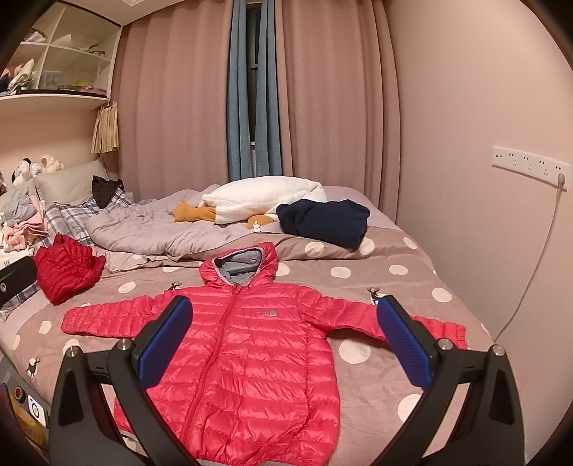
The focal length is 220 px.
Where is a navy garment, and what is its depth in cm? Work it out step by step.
Position in the image: (335, 222)
Edge pixels: (278, 206), (366, 228)
Apparent size = sqrt((366 - 278)**2 + (228 - 206)**2) = 91 px
Physical size ~ 33.1 cm
Depth = focal length * physical size / apparent size = 220 * 33.1 / 91 = 80.0 cm
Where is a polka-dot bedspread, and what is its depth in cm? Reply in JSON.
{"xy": [389, 262], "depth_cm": 70.0}
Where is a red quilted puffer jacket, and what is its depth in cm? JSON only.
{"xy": [247, 390], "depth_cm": 29.2}
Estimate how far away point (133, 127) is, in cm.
132.3
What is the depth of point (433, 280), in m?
0.568
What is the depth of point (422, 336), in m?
0.073
